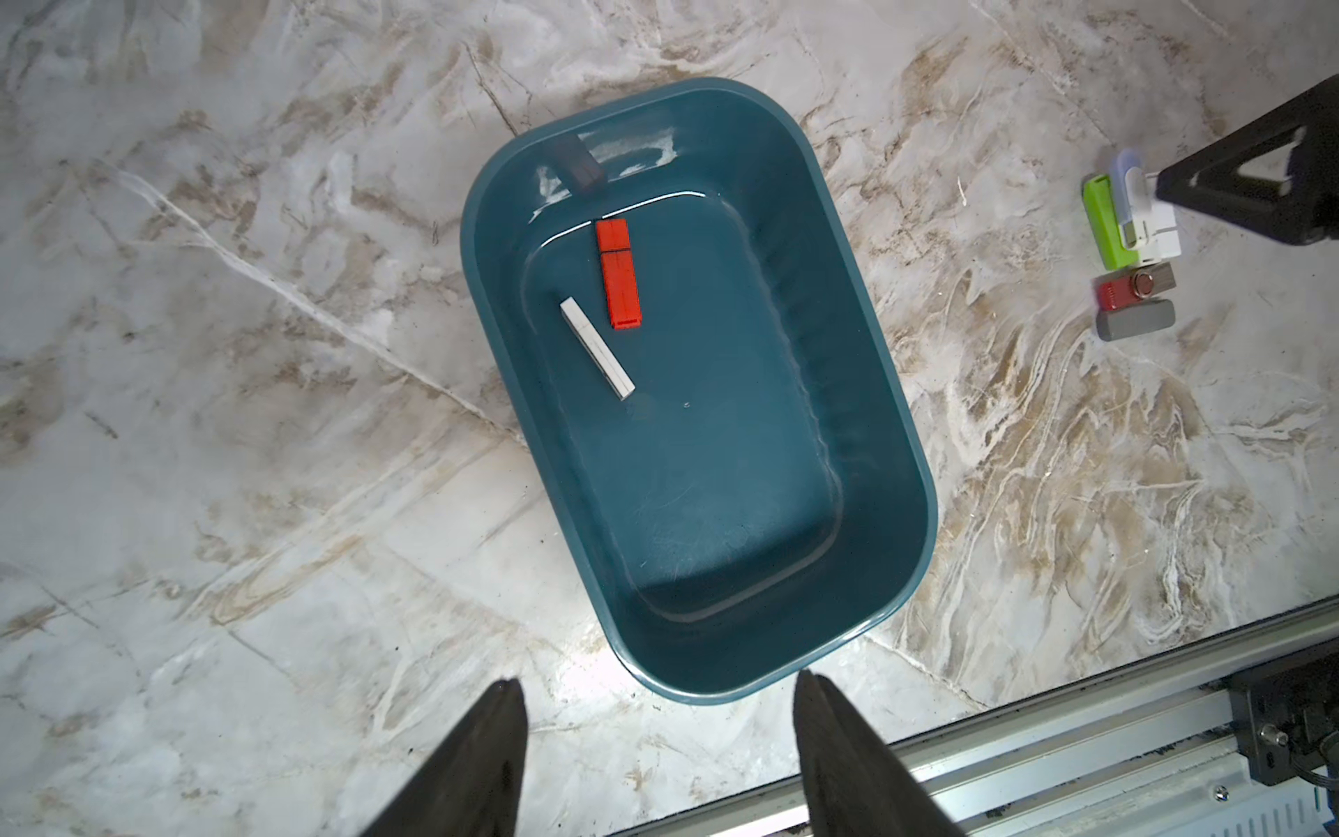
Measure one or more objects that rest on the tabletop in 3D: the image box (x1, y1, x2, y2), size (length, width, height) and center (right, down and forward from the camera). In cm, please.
- teal plastic bin: [461, 79, 937, 703], [24.2, 16.5, 6.5], [1.6, -0.9, 23.6] cm

